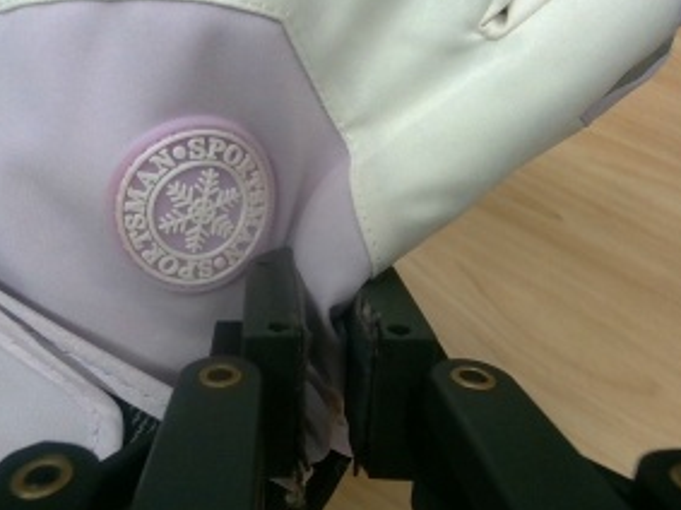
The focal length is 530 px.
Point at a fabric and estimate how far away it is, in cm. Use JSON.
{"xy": [191, 126], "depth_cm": 8.4}
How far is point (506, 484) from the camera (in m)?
0.05
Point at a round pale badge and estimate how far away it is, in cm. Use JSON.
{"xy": [196, 196], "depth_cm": 8.8}
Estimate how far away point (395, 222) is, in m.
0.09
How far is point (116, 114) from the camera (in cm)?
8.3
